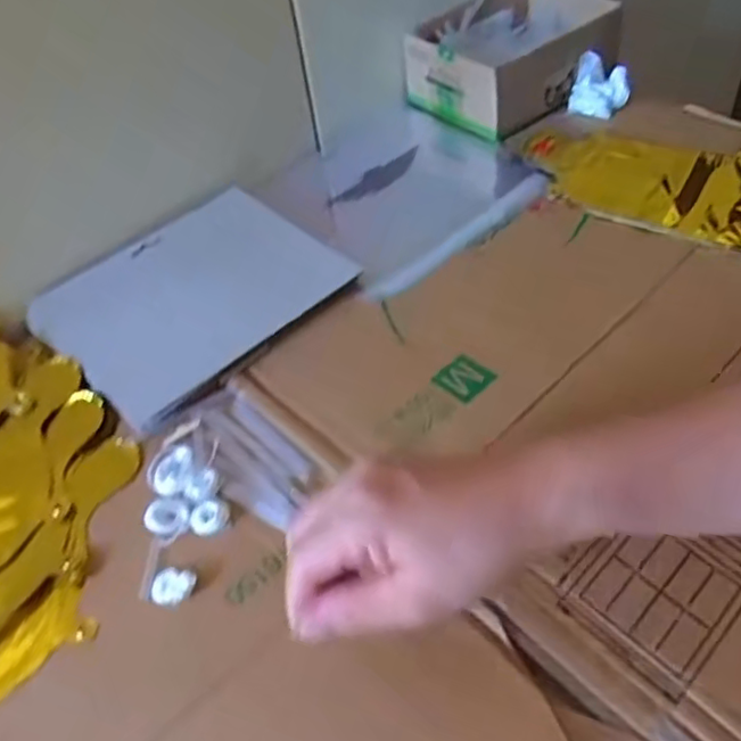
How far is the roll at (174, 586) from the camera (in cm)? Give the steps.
Endpoints: (145, 586), (197, 586)
Real span ≈ 2.9 cm
Span in pixels = 197 − 145 = 52 px
Focal length ≈ 710 px
Distance from the camera = focal length × real span / span in pixels = 710 × 2.9 / 52 = 39.6 cm
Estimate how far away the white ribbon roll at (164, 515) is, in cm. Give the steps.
Endpoints: (142, 518), (189, 518)
Real span ≈ 2.7 cm
Span in pixels = 189 − 142 = 47 px
Distance from the camera = focal length × real span / span in pixels = 710 × 2.7 / 47 = 40.8 cm
